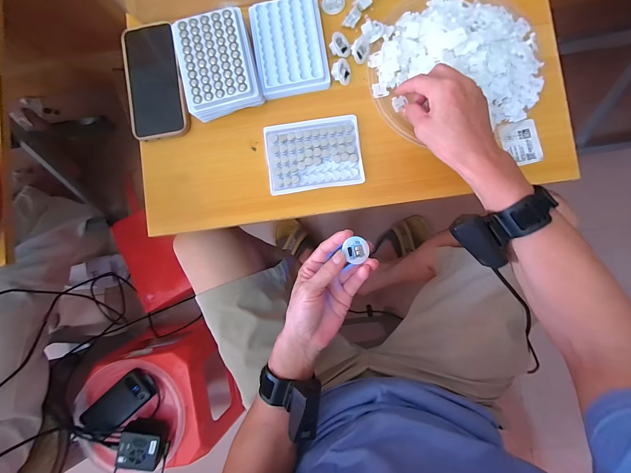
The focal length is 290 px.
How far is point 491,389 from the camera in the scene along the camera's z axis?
15.87 inches

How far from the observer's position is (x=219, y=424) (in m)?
0.64

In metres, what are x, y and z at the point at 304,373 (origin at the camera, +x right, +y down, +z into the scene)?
(-0.013, 0.168, 0.357)

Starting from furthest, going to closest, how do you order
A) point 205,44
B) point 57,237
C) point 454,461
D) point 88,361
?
point 57,237, point 88,361, point 205,44, point 454,461

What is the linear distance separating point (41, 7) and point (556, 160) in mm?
1094

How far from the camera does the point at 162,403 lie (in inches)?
22.79

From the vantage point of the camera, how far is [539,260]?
0.31 meters

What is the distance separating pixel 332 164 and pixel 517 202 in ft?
0.72

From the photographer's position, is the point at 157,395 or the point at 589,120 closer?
the point at 157,395

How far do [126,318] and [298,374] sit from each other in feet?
2.09

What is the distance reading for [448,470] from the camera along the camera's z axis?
283mm

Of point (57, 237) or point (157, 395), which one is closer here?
point (157, 395)

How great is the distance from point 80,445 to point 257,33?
782mm

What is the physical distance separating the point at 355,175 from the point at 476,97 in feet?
0.53

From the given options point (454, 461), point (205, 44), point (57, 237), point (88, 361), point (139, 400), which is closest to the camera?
point (454, 461)

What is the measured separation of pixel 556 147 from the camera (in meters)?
0.39

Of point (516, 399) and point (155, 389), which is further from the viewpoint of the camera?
point (516, 399)

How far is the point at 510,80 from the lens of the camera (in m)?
0.37

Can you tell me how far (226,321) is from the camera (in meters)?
0.44

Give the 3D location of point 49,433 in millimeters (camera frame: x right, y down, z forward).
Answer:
(-485, 359, 528)

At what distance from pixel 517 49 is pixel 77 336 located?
1.18 meters

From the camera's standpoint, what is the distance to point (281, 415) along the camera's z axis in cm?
35.2

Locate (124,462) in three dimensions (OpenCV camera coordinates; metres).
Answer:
(-0.336, 0.399, 0.511)
